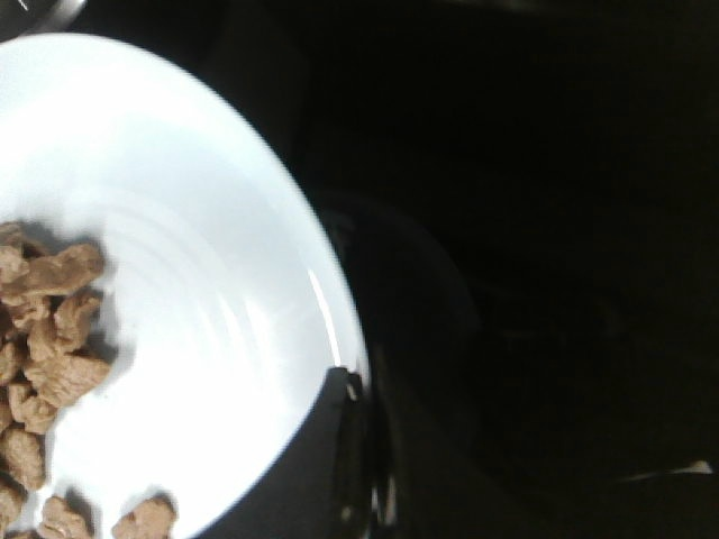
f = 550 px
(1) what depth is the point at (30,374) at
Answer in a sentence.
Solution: Along the camera's viewing axis, the point at (30,374) is 0.160m out.
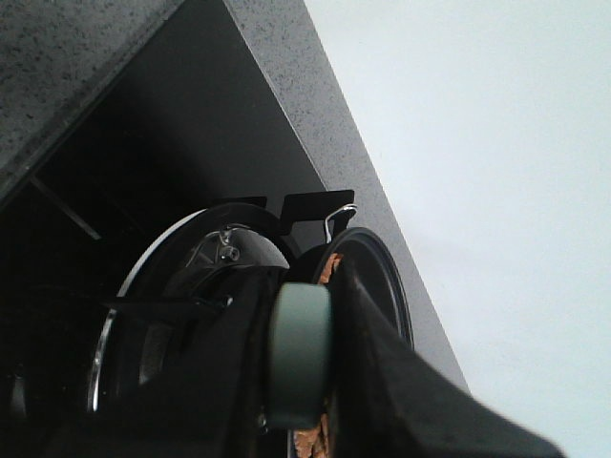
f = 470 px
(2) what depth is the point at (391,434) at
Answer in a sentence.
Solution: Along the camera's viewing axis, the point at (391,434) is 0.062m out.
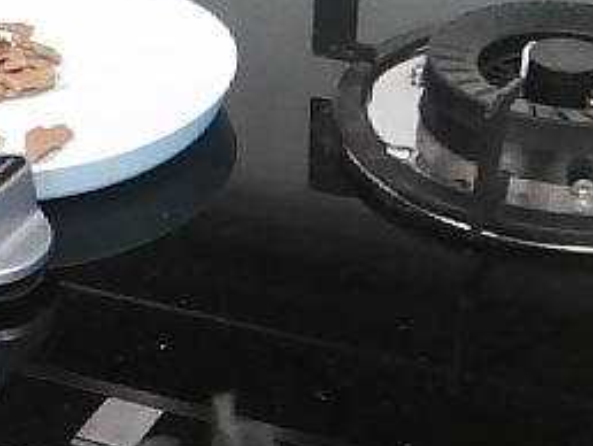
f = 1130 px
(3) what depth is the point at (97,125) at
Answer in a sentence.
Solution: Along the camera's viewing axis, the point at (97,125) is 0.464m out.
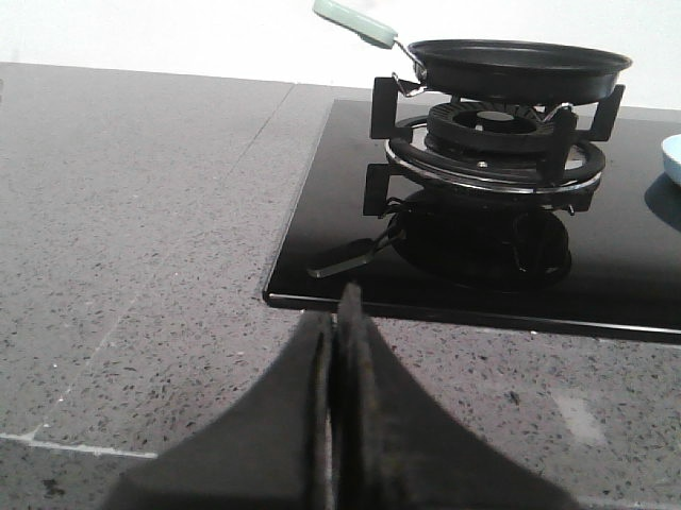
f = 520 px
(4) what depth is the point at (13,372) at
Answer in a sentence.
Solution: Along the camera's viewing axis, the point at (13,372) is 0.201m out.
